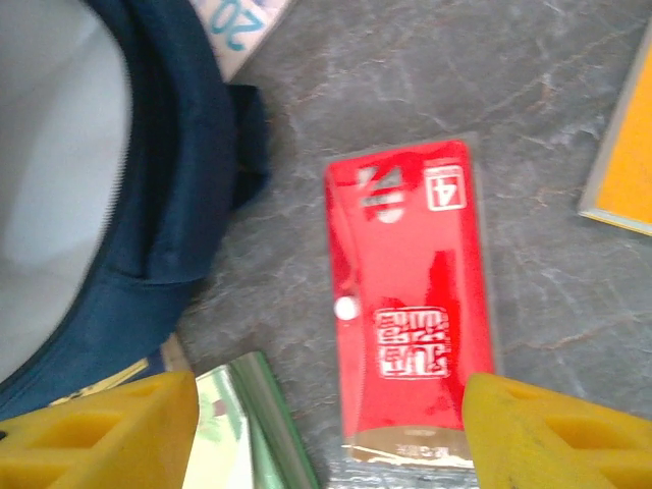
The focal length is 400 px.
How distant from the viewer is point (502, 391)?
79 millimetres

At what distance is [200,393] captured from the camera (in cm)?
22.4

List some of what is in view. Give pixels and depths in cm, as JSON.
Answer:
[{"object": "red packet", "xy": [408, 307], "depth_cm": 20.3}]

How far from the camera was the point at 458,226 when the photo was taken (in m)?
0.200

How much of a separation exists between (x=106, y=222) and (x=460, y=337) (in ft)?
0.563

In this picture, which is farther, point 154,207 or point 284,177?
point 284,177

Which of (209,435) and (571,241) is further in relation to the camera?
(209,435)

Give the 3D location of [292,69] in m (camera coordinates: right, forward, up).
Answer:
(-0.023, 0.242, 0.105)

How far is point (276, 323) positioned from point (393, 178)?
10.7cm

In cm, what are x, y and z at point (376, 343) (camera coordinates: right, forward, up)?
(2.4, 20.7, -5.3)

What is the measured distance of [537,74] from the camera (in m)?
0.198

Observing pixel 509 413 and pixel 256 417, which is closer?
pixel 509 413

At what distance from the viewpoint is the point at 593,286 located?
18.4 centimetres

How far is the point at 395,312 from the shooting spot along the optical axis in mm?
205

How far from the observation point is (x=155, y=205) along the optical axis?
0.175 m

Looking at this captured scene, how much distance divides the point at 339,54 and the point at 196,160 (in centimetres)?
11.5

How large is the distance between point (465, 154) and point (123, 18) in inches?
6.76

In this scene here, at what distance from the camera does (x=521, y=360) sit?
0.192 meters
